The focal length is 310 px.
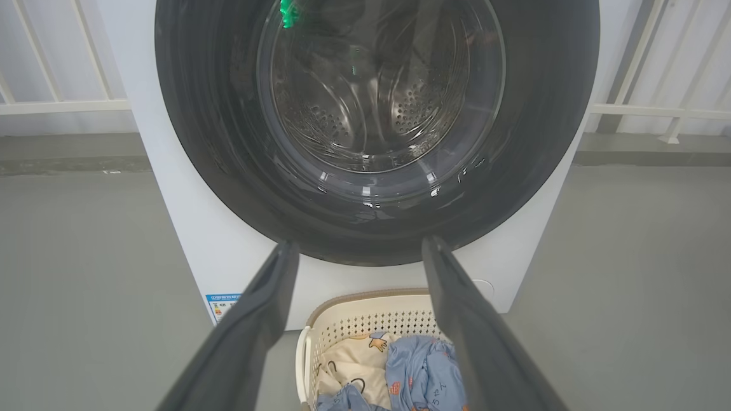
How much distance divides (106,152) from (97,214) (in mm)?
276

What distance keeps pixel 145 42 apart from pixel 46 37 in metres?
1.035

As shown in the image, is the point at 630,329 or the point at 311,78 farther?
the point at 630,329

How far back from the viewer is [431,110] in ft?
1.407

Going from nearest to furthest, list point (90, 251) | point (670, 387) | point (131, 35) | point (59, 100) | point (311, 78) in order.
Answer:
point (131, 35)
point (311, 78)
point (670, 387)
point (90, 251)
point (59, 100)

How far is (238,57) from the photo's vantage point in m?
0.325

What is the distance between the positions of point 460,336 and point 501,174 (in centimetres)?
37.3

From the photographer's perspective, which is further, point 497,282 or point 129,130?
point 129,130

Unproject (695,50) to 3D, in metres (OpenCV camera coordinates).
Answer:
(1.223, -0.571, 1.062)

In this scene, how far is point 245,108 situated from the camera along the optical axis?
0.358 m

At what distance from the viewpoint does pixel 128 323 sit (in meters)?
0.644

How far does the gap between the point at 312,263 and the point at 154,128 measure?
11.48 inches

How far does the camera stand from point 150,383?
54.8cm

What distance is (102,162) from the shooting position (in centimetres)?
109.5

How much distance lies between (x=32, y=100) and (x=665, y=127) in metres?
2.414

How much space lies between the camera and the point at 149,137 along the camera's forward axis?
1.215ft

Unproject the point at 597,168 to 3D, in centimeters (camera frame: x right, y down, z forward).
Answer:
(91.2, -14.5, 121.1)

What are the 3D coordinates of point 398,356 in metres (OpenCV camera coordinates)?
(0.054, 0.245, 0.523)

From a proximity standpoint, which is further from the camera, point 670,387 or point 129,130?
point 129,130

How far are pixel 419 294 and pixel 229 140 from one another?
390 millimetres

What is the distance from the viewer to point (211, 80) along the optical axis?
32.3 cm

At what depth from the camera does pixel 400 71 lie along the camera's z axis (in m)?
0.399

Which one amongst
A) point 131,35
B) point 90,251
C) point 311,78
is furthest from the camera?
point 90,251
